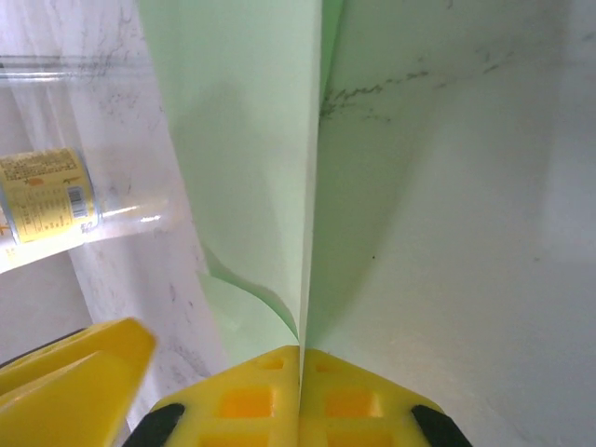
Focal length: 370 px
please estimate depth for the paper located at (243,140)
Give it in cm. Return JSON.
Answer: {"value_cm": 11.6}
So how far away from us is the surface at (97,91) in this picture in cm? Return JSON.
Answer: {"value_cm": 22.6}
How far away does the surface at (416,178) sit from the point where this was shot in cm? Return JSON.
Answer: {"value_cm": 7.3}
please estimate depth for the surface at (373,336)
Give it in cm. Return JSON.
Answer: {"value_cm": 9.5}
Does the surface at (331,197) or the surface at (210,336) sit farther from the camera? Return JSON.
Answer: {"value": "surface at (210,336)"}
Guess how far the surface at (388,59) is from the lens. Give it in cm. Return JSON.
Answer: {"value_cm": 7.1}
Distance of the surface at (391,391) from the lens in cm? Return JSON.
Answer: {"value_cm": 6.8}
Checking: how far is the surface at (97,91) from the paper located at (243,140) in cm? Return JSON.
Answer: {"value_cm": 16.4}
